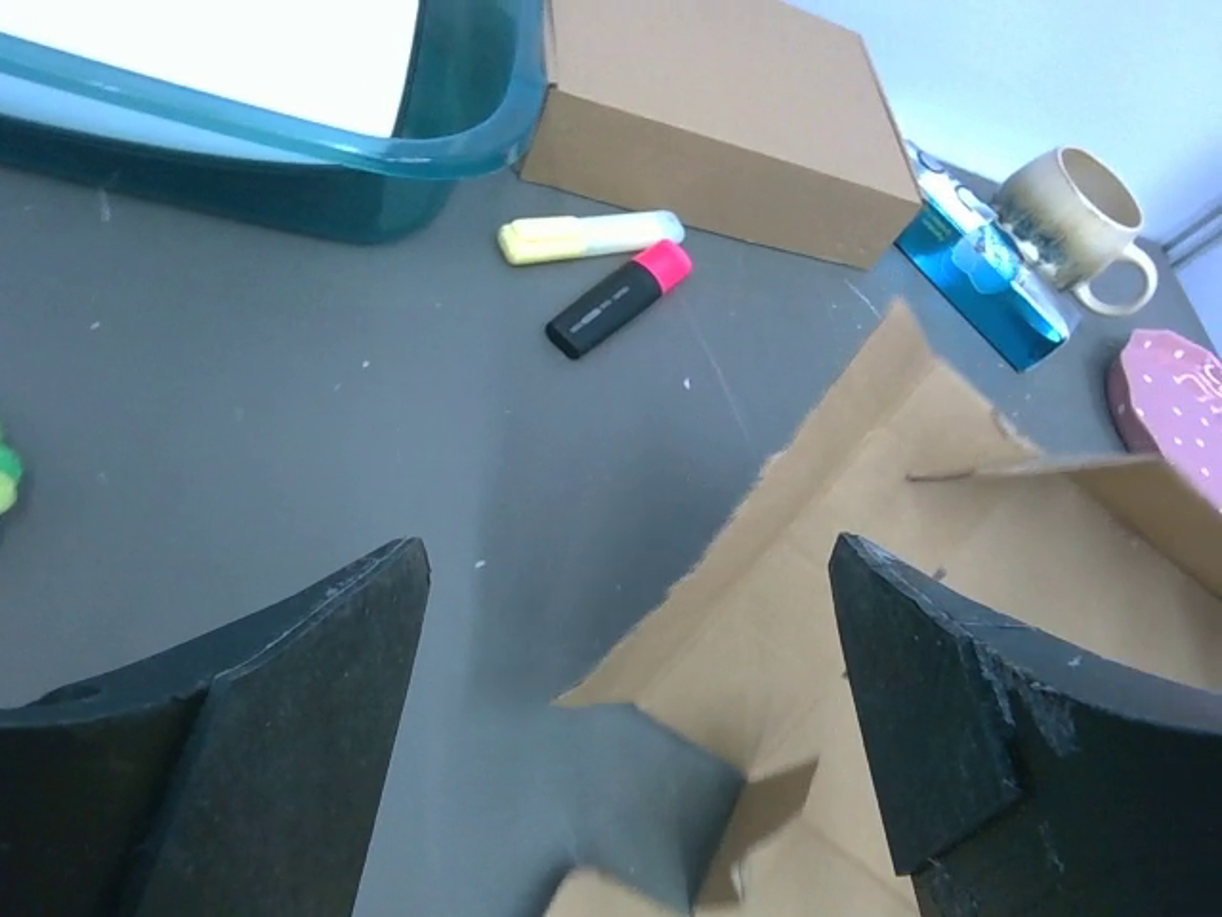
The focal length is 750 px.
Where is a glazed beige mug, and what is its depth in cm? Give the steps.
Position in the image: (1072, 218)
Opposite edges: (1021, 168), (1149, 297)
Size in pixels = √((1149 − 1021)² + (297 − 168)²) = 182 px
Real size ≈ 13.4 cm
Depth = focal length × real size ÷ size in pixels = 750 × 13.4 ÷ 182 = 55.2 cm
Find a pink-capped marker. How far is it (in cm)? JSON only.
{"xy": [659, 268], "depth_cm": 42.2}
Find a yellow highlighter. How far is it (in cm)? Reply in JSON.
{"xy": [537, 239], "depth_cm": 39.6}
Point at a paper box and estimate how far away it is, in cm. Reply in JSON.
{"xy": [736, 115], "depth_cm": 44.3}
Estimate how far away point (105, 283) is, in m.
0.31
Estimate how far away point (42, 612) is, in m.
0.25
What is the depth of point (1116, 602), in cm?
28.2
